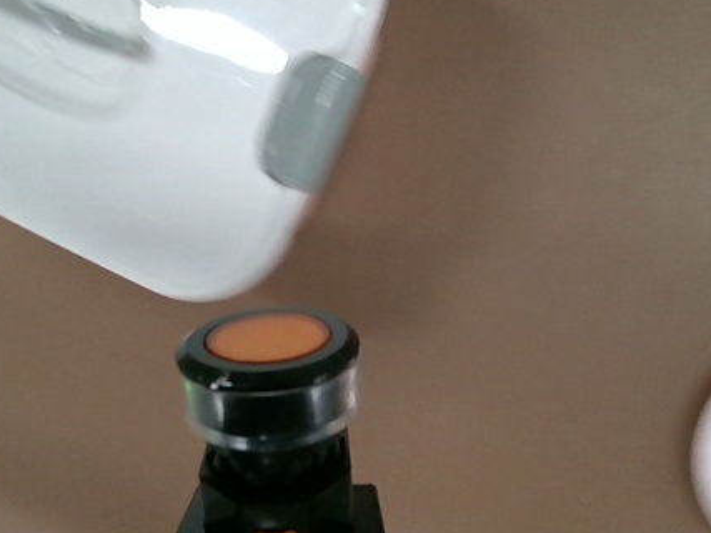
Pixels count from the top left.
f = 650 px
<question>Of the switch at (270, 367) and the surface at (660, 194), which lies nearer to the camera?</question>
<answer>Closer: the switch at (270, 367)</answer>
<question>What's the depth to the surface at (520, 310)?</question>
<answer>It's 46.6 centimeters away.</answer>
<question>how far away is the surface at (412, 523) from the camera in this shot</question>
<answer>Roughly 50.0 centimeters.</answer>
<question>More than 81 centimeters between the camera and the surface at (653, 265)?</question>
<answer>Nope</answer>
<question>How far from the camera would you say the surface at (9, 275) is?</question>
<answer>The depth is 54.3 centimeters.</answer>
